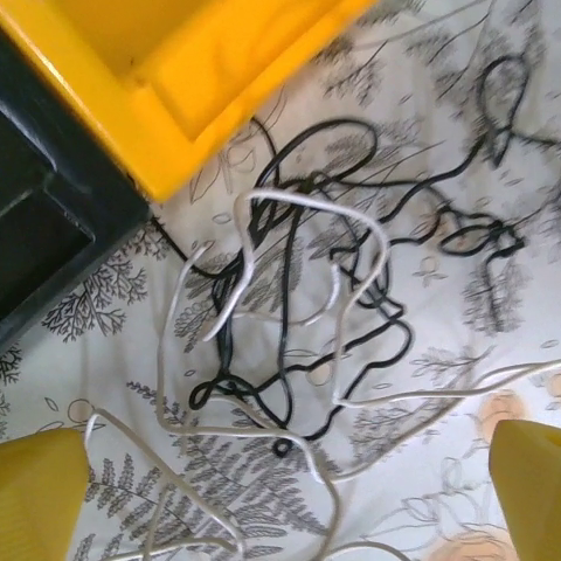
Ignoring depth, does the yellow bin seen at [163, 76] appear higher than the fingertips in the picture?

yes

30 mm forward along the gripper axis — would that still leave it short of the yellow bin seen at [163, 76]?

yes

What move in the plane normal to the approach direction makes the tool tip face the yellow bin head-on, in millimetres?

27 mm to the left, 69 mm up

